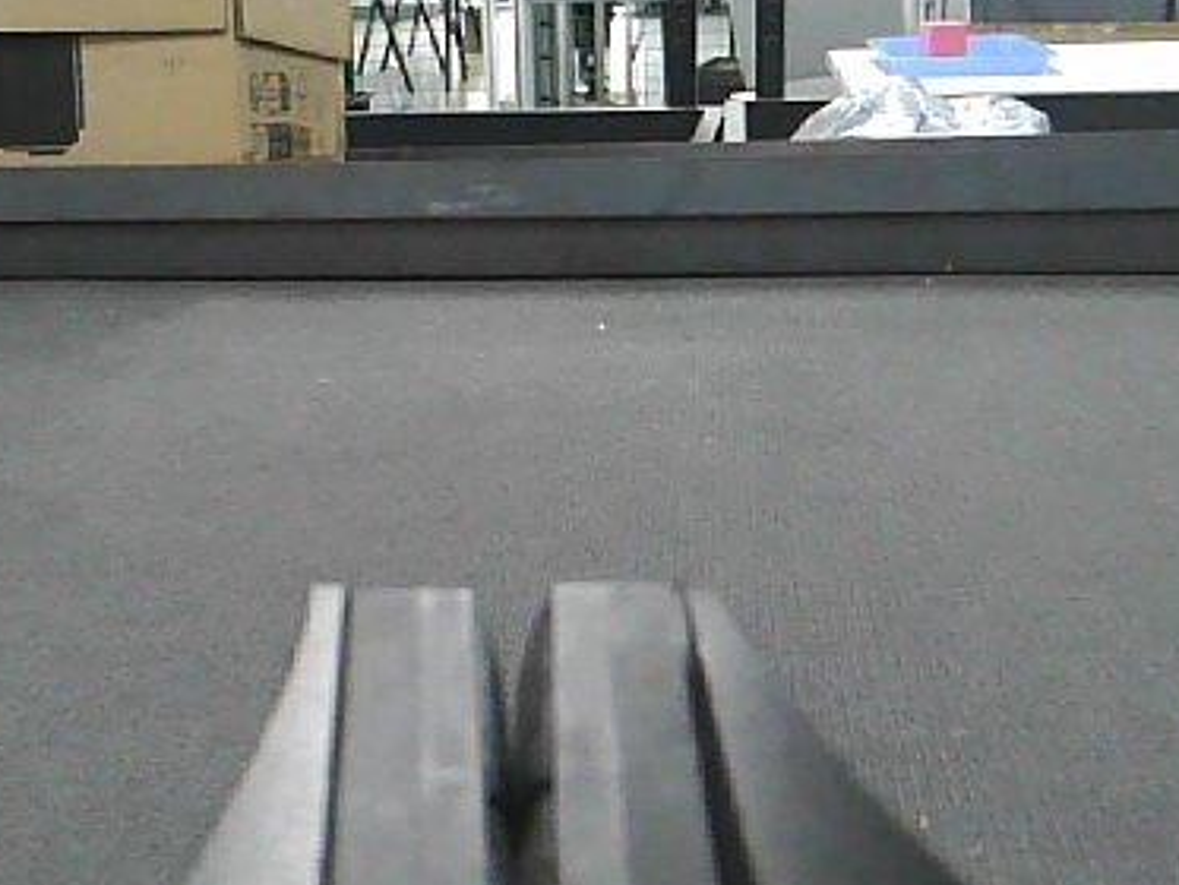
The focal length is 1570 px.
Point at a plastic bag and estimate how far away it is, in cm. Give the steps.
Position in the image: (883, 105)
Edge pixels: (819, 108), (1021, 102)
Apparent size = sqrt((1021 - 819)**2 + (108 - 102)**2) = 202 px
Real size ~ 20.3 cm
Distance = focal length * real size / apparent size = 1570 * 20.3 / 202 = 157.8 cm
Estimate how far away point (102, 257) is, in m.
1.009
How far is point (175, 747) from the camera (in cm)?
45.9
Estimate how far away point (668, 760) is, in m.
0.090
